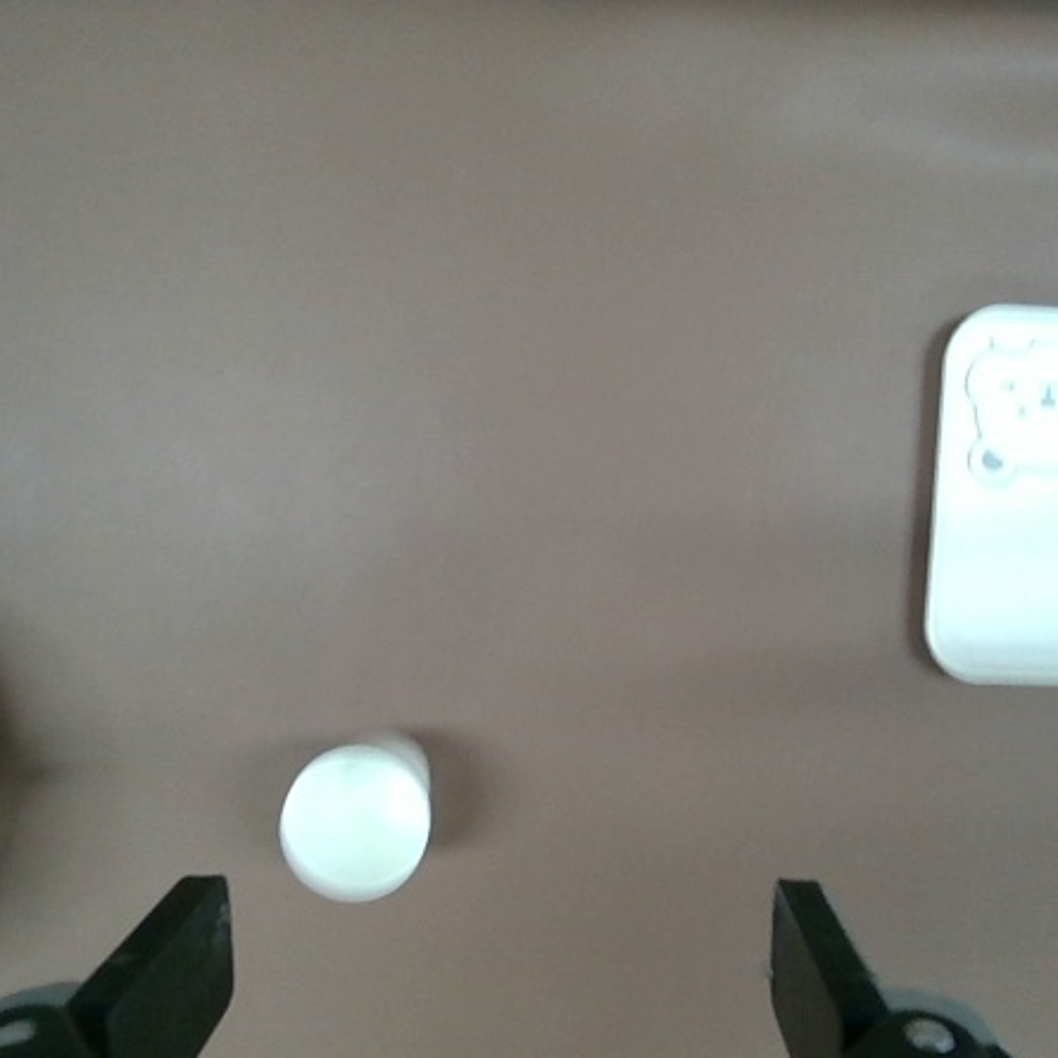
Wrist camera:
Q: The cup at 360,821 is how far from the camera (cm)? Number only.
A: 48.9
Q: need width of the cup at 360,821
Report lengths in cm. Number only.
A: 8.1
